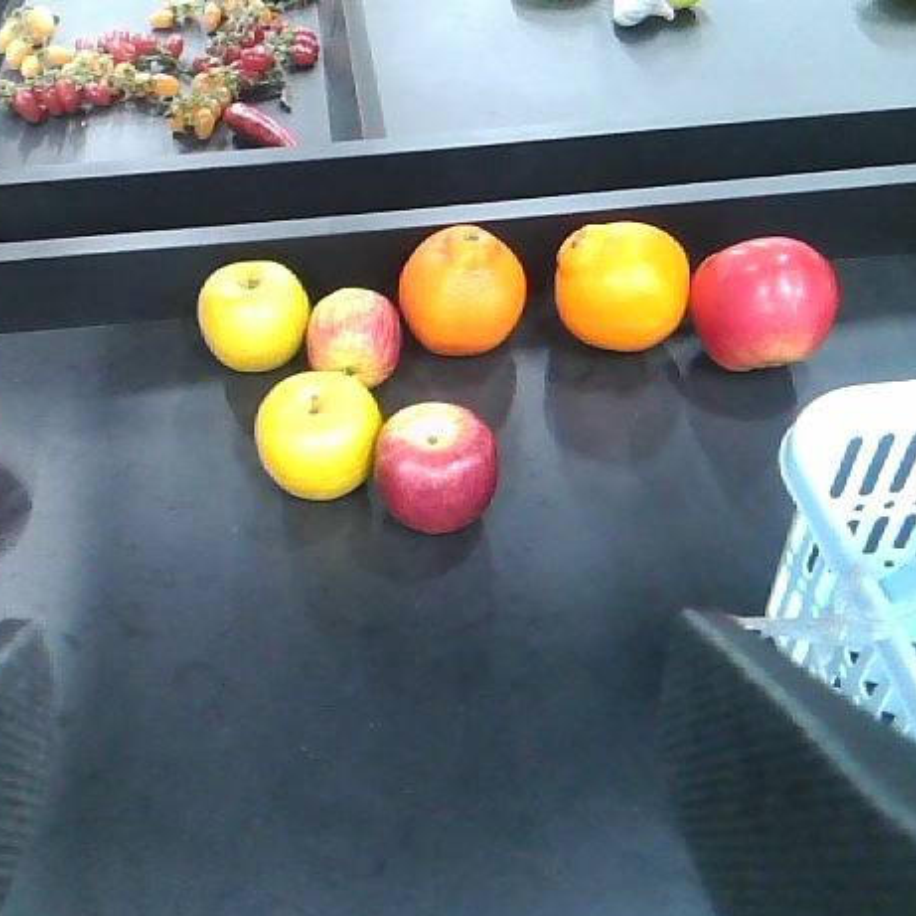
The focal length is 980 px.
to reach the white basket at (893,597) do the jaws go right?
A) Yes B) No
=> A
How far must the end effector move forward until its tips are level with the white basket at (893,597)?
A) 381 mm B) 633 mm C) 229 mm D) 1051 mm
=> C
